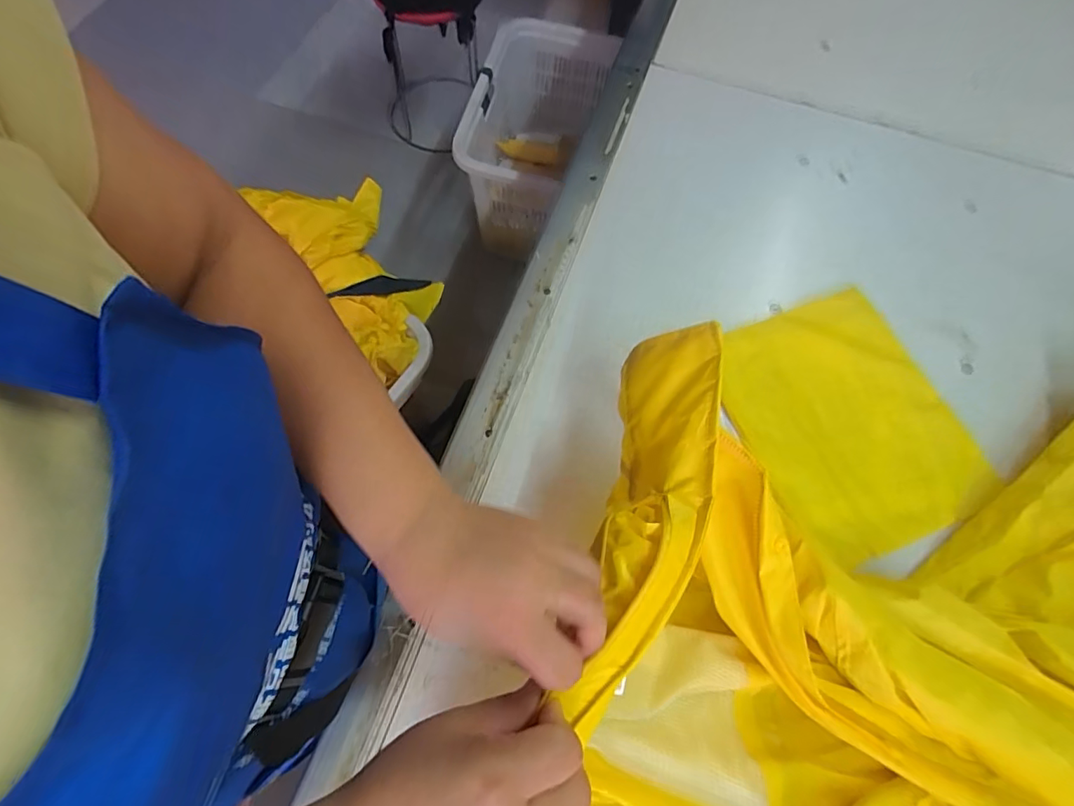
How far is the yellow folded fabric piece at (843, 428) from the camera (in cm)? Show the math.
Endpoints: (776, 314), (917, 540)
Real span ≈ 28.5 cm
Span in pixels = √((917 - 776)² + (540 - 314)²) = 266 px
Focal length ≈ 500 px
Depth = focal length × real span / span in pixels = 500 × 28.5 / 266 = 53.6 cm
